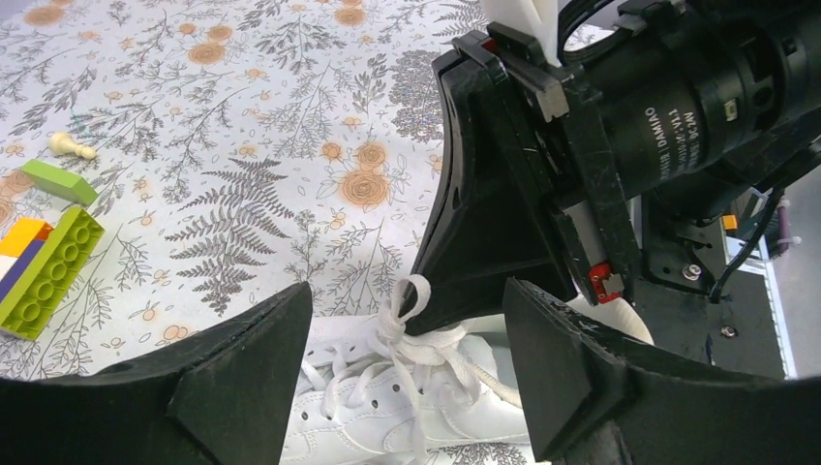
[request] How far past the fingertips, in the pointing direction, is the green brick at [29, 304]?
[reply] about 6.7 centimeters
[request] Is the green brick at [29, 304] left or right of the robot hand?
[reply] left
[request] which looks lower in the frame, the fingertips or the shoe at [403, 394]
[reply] the shoe at [403, 394]
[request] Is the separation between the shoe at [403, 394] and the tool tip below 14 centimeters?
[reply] yes
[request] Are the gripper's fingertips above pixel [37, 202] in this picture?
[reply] no
